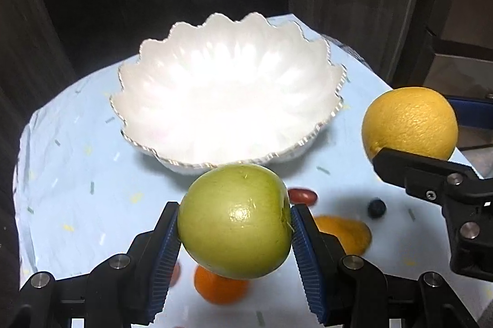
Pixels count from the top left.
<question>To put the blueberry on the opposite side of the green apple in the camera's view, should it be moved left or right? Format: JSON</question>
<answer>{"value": "left"}</answer>
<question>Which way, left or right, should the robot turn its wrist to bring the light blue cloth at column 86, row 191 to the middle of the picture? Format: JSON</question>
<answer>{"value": "left"}</answer>
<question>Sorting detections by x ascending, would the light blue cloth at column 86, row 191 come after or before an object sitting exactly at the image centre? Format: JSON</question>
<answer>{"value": "before"}</answer>
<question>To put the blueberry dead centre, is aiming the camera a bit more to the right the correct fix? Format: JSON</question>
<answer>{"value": "yes"}</answer>
